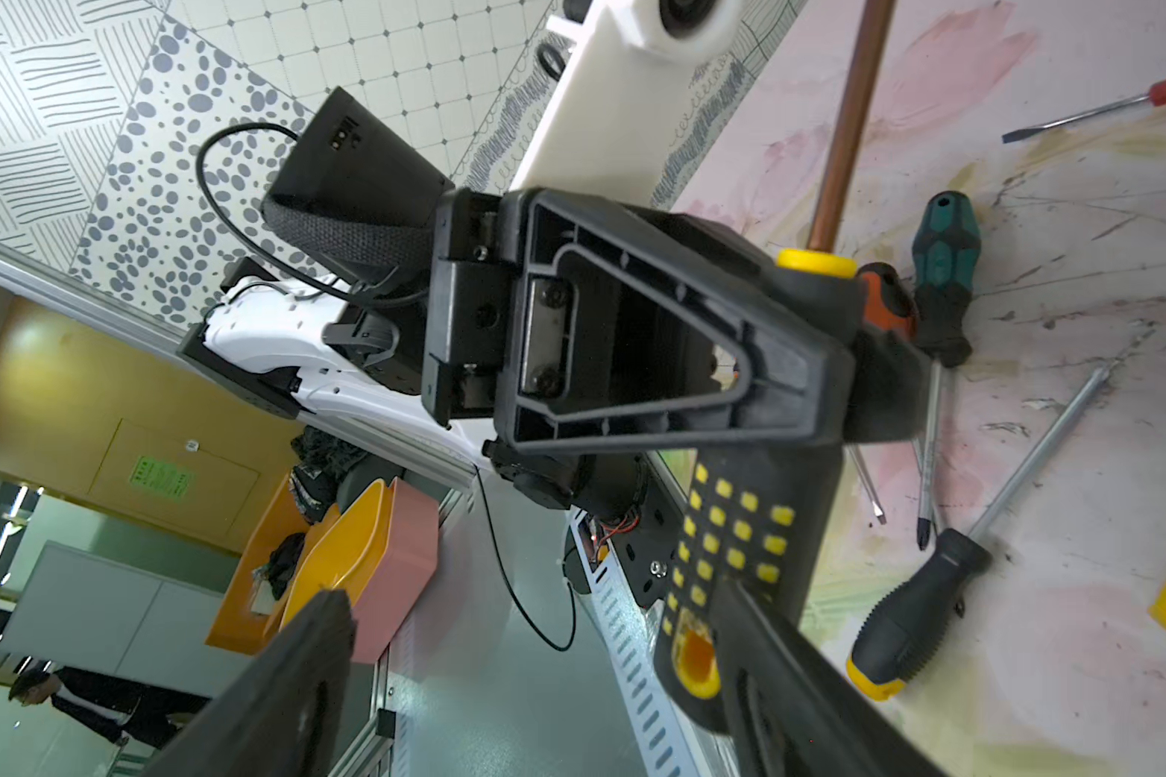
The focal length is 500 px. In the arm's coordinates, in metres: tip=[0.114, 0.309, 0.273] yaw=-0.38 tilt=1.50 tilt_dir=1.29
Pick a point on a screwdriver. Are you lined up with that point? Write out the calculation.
Screwdriver: pixel (900, 639)
Going straight down, the gripper lands at: (670, 673)
Gap right in the image ≈ -0.019 m (as if seen from straight overhead; perspective puts the point's pixel right of the landing spot)
Gap up in the image ≈ 0.073 m
Image right, in the arm's axes = (cos(yaw), sin(yaw)) = (cos(-0.38), sin(-0.38)) = (0.929, -0.371)
Image up, in the arm's axes = (-sin(yaw), cos(yaw)) = (0.371, 0.929)
Move = gap right × image right + gap up × image up = -0.019 × (0.929, -0.371) + 0.073 × (0.371, 0.929) = (0.009, 0.075) m
Target = tip + move = (0.114, 0.309) + (0.009, 0.075) = (0.123, 0.384) m
Length of the move = √(0.009² + 0.075²) = 0.076 m
Lined up (within 0.02 m)? 0.076 ≥ 0.02, so no
